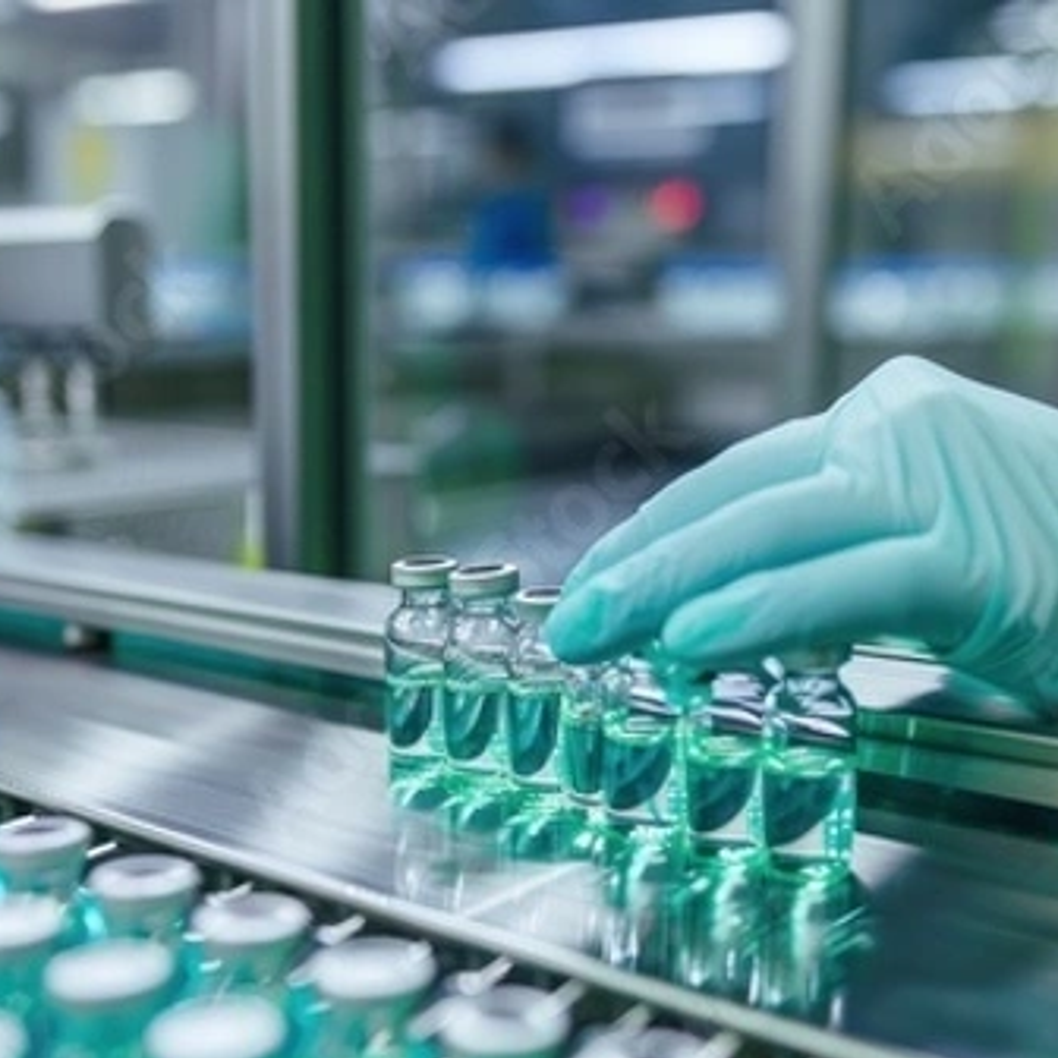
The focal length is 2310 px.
the green latex glove depth value ... 49.3 cm.
the vial with green liquid seen at x=810, y=769 width (real) ... 2.0 cm.
true distance the green latex glove seen at x=946, y=549 to the vial with green liquid seen at x=810, y=769 ... 5.5 cm.
est. length of the vial with green liquid seen at x=810, y=769 ... 4.9 cm.
the vial with green liquid seen at x=810, y=769 depth estimate ... 49.5 cm.
